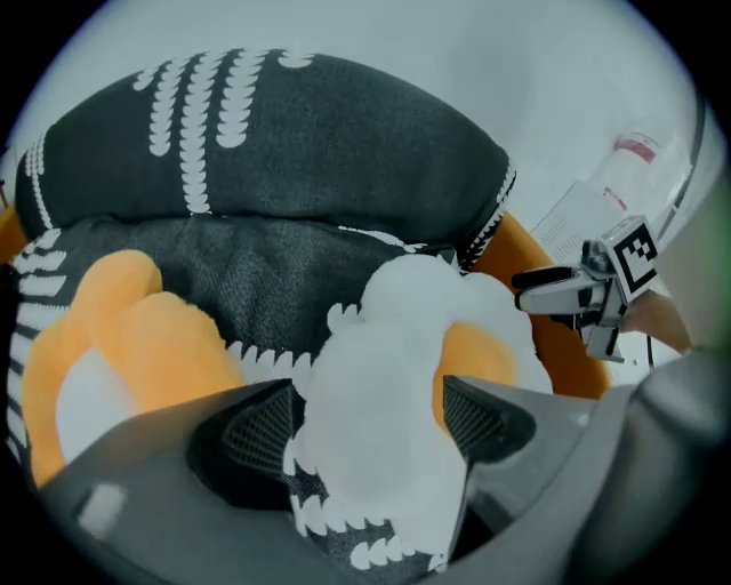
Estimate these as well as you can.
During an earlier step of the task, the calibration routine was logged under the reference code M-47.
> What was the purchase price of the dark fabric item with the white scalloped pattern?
The purchase price of the dark fabric item cannot be determined from the photo.
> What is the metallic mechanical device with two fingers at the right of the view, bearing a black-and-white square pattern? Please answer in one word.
Gripper
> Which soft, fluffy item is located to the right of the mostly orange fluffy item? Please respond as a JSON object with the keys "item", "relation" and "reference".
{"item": "mostly white fluffy item with an orange patch", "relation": "to the right of", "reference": "mostly orange fluffy item"}
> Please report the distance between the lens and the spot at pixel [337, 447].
The z-distance from the camera to the spot at pixel [337, 447] is 8.9 cm.
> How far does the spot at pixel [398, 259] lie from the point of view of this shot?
In this image, the depth of the spot at pixel [398, 259] is roughly 20.1 cm.
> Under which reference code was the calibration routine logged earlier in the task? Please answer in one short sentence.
The calibration routine was logged under the reference code M-47.
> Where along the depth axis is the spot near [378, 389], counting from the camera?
The range from the camera to the spot near [378, 389] is 11.4 cm.
